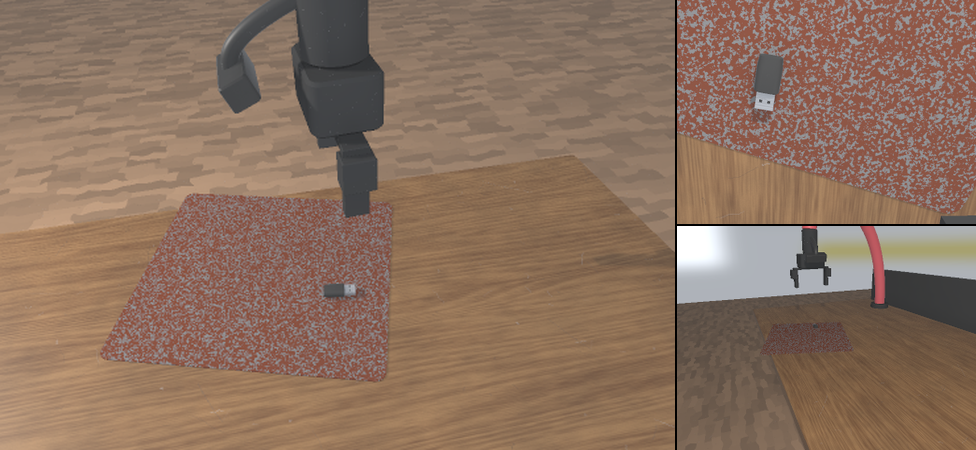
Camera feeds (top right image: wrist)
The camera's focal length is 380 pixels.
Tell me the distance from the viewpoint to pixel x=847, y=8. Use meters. Pixel x=847, y=8 sits about 0.234 m away.
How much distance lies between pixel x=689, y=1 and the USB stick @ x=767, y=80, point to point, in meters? Close to 0.066 m.
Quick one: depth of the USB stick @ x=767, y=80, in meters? Its depth is about 0.235 m.
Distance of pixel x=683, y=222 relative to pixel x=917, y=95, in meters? Estimated: 0.196 m.
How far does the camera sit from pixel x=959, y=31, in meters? That's 0.244 m.
